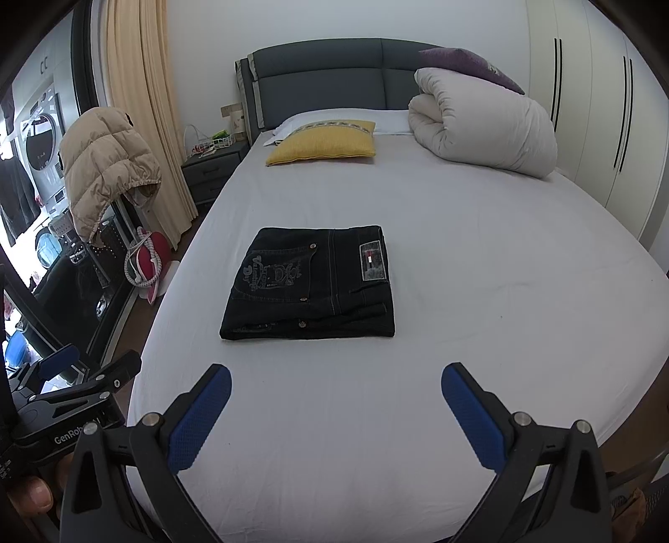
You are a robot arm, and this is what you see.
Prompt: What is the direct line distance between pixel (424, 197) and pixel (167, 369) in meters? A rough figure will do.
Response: 0.68 meters

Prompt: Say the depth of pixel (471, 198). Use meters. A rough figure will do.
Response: 0.63 meters

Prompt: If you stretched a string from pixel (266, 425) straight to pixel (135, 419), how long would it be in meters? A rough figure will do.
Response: 0.21 meters

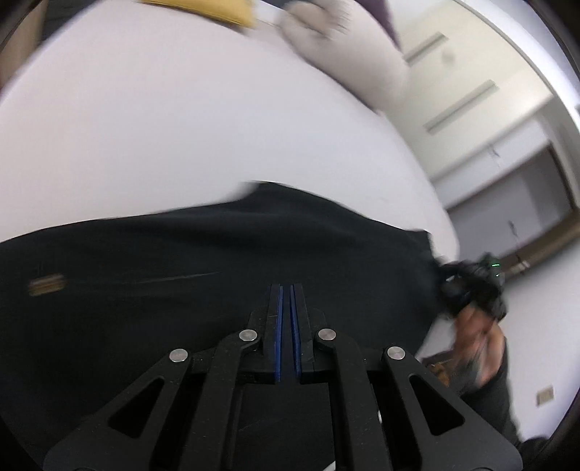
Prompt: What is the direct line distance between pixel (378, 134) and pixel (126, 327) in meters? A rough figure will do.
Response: 0.88 meters

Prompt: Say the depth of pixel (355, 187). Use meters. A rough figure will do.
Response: 0.38 meters

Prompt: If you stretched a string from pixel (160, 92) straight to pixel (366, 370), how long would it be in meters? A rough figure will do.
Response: 0.32 meters

